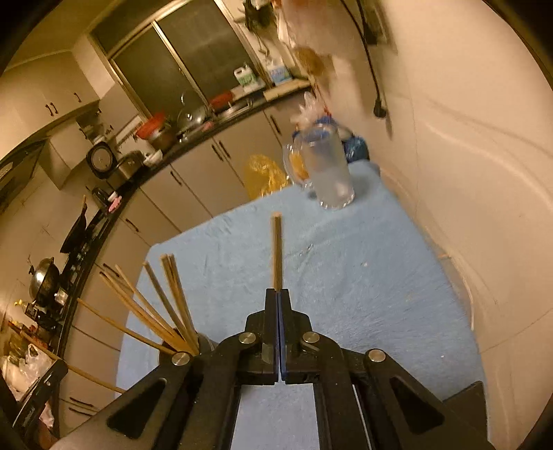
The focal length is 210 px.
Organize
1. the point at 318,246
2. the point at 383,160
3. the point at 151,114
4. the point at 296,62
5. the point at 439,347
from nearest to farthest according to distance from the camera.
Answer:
the point at 439,347
the point at 318,246
the point at 383,160
the point at 296,62
the point at 151,114

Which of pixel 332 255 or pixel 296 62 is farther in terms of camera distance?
pixel 296 62

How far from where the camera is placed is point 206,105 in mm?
1498

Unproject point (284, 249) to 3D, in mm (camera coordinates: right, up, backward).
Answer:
(22, -19, -397)

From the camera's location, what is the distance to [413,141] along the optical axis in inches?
14.87

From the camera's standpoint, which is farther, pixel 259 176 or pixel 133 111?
pixel 133 111

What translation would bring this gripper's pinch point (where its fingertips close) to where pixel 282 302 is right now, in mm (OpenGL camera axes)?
(4, 5, 25)

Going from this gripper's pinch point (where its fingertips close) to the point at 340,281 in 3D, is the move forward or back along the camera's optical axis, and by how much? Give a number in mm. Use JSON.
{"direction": "forward", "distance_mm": 179}

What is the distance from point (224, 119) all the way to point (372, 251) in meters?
1.308

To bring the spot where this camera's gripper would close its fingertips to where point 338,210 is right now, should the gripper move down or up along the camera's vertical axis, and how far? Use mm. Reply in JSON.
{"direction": "up", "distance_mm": 92}

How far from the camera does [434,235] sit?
44.1cm

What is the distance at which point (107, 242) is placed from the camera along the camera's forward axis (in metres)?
0.985

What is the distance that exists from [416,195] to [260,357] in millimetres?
596

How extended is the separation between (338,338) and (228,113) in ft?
4.985

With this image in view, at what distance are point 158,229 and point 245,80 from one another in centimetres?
140.2

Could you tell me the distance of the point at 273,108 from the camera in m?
1.122

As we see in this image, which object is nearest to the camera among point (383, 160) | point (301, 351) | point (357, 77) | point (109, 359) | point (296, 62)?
point (301, 351)

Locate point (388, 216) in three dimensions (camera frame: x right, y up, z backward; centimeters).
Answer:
(21.0, 4.1, -34.2)

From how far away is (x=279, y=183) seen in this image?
0.678m

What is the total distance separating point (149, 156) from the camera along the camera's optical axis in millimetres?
1473

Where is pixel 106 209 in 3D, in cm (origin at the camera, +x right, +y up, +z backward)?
(-134.3, 24.0, -132.3)

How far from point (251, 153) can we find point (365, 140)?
32.79 inches

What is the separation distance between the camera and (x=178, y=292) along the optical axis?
0.608 ft

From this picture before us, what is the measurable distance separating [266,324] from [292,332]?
1.2 cm

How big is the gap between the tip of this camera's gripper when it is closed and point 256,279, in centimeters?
25.5

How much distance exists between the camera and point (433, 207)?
406 mm
